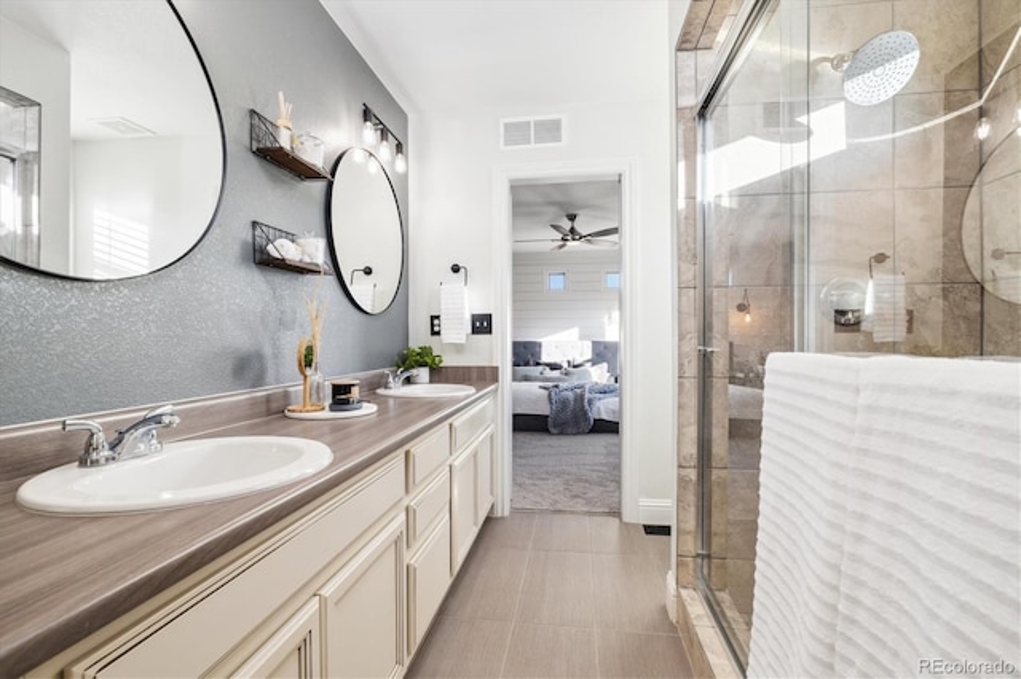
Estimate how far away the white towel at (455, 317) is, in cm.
289.5
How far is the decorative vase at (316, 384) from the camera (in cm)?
166.6
